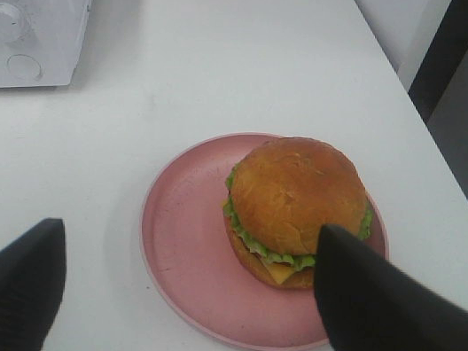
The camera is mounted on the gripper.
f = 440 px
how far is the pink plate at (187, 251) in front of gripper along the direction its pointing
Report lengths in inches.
Approximately 9.0 inches.
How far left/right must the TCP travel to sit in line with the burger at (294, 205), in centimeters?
Maybe 7.3 centimeters right.
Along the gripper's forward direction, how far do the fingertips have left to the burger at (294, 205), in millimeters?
About 172 millimeters, forward only.
